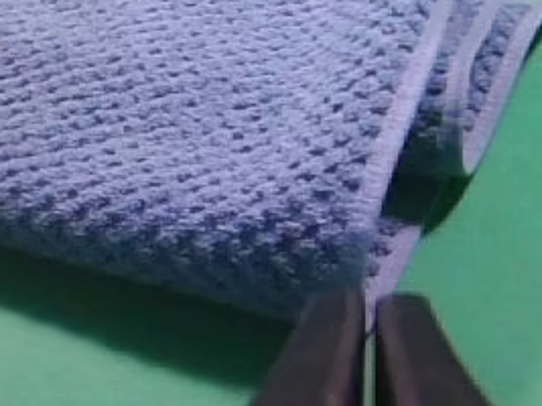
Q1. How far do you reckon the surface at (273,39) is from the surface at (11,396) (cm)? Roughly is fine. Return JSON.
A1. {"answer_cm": 14}

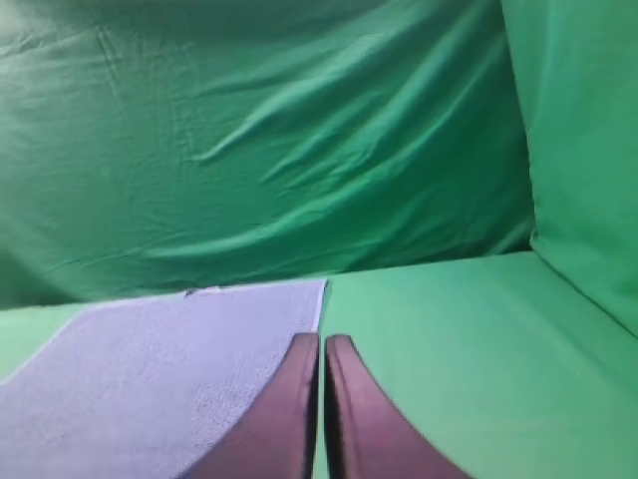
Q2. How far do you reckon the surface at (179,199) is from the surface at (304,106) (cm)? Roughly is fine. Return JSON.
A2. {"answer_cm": 23}

